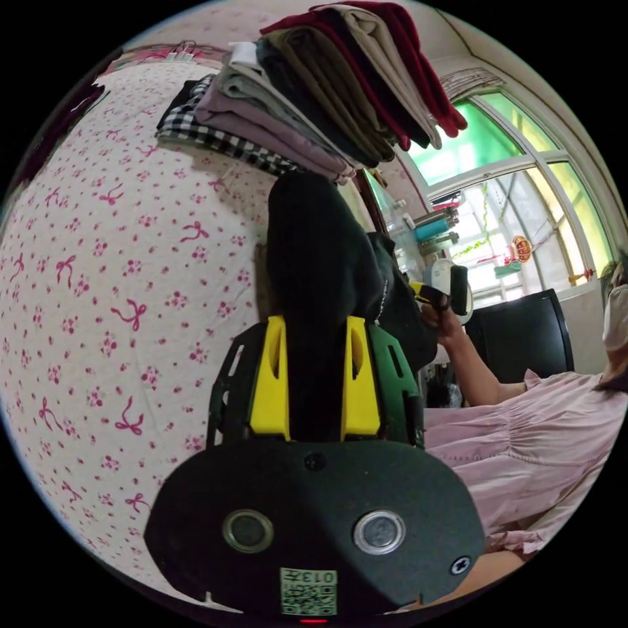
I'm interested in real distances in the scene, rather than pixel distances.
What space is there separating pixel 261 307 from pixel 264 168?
1.045ft

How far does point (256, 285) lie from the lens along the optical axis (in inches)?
10.46

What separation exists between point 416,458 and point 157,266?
276 millimetres

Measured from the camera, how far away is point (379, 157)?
34.8 cm

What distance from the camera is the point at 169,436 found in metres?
0.133

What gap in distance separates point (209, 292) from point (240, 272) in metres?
0.057

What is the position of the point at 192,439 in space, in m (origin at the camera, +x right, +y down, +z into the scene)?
(-0.141, 0.136, 0.151)

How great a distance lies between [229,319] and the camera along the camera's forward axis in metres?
0.225

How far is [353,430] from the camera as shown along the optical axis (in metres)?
0.061

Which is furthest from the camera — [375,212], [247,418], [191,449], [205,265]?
[375,212]

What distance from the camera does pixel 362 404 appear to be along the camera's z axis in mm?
69

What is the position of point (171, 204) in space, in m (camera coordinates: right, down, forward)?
(-0.206, -0.162, 0.180)

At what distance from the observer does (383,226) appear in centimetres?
69.9

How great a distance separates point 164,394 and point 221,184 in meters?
0.329

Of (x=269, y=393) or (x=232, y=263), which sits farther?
(x=232, y=263)

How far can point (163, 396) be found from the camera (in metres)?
0.146

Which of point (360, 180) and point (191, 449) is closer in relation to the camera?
point (191, 449)

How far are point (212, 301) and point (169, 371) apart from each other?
0.331 feet

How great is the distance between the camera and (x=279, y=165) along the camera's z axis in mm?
323

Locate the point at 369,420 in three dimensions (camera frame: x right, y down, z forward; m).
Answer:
(0.020, 0.039, 0.063)

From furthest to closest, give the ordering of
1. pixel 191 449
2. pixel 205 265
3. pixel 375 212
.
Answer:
1. pixel 375 212
2. pixel 205 265
3. pixel 191 449

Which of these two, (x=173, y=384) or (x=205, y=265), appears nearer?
(x=173, y=384)

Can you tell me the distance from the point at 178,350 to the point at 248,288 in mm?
129
